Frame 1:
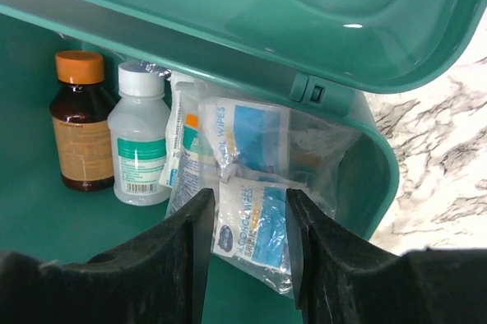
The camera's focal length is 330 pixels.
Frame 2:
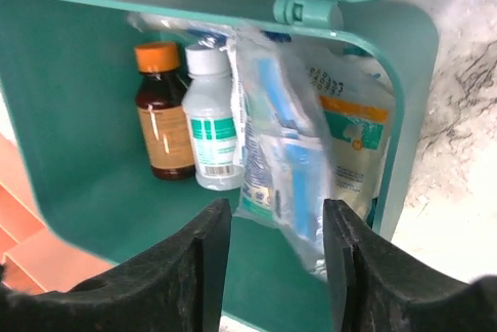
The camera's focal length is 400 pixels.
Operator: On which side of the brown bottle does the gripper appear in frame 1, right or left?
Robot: right
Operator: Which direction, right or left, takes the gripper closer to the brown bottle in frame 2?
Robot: left
